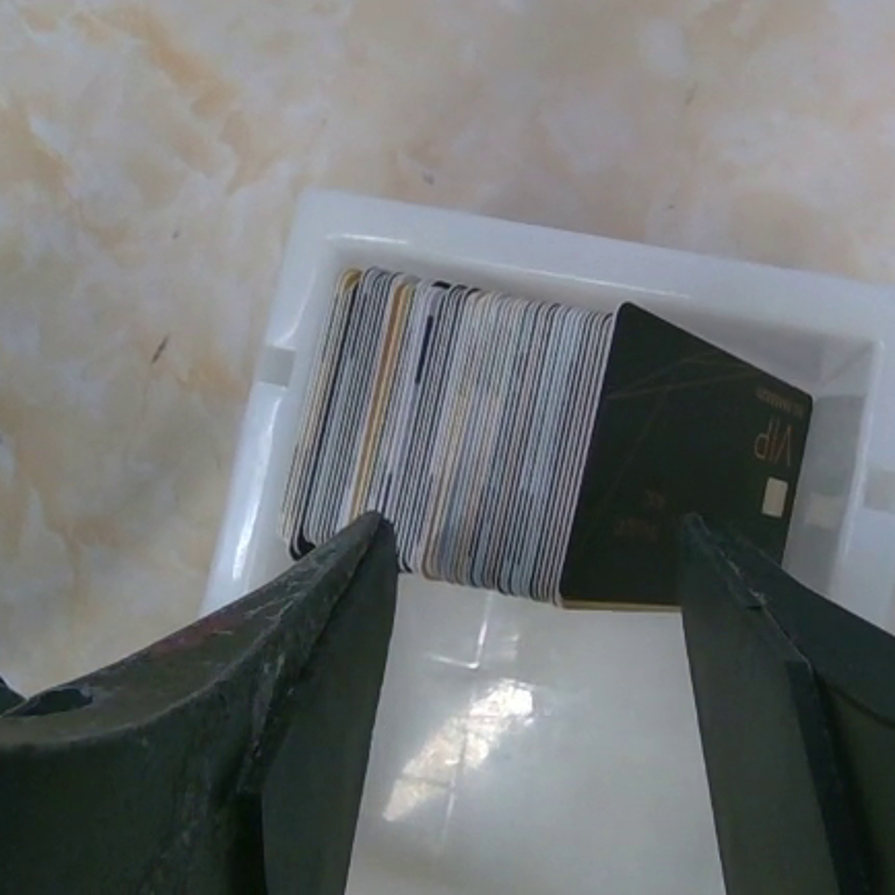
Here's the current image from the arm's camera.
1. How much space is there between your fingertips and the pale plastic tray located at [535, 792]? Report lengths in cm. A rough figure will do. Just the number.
11
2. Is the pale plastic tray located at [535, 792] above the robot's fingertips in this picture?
no
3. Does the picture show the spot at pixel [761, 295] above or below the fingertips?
above
